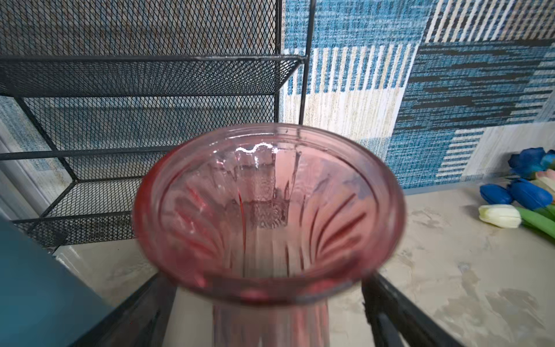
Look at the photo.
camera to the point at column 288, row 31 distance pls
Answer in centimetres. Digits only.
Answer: 26.7
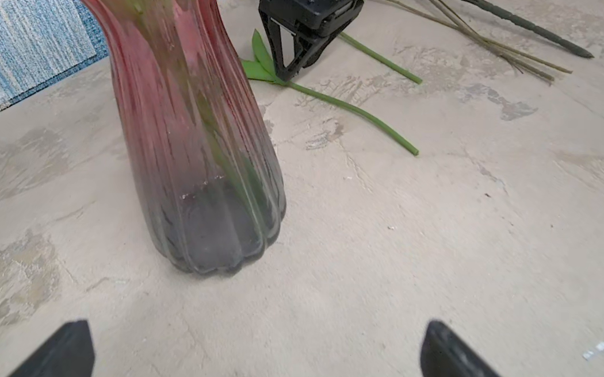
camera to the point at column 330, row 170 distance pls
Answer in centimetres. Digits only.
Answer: 33.5
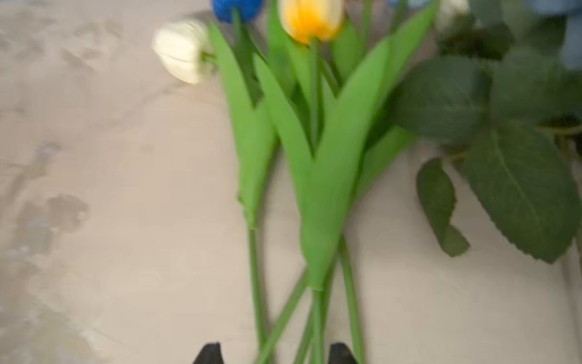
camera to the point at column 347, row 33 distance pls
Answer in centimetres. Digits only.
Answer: 18.5
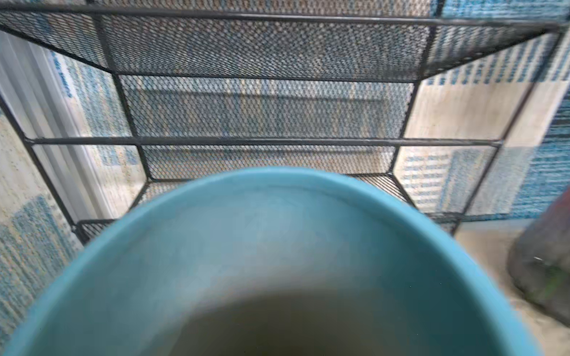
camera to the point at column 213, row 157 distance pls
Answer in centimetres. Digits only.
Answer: 30.7
